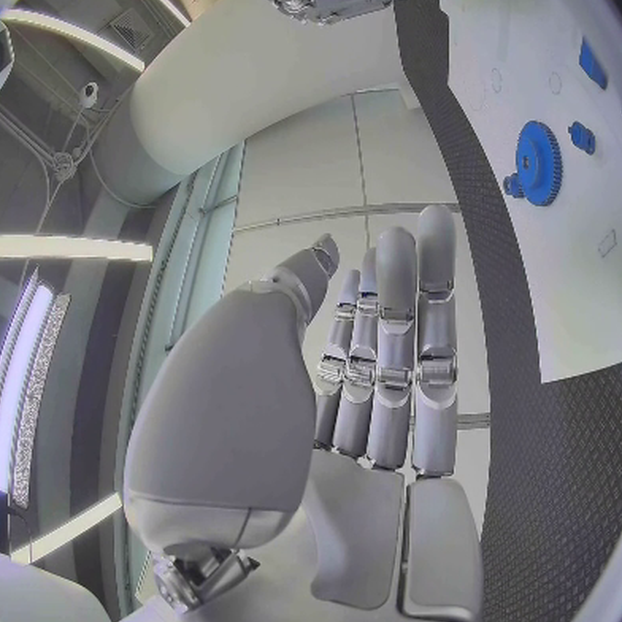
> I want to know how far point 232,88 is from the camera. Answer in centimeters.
96
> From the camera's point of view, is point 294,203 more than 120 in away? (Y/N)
N
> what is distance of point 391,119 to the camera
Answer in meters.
1.26
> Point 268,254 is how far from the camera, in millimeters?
1343
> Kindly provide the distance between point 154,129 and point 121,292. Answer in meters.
1.09
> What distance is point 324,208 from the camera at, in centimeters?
128
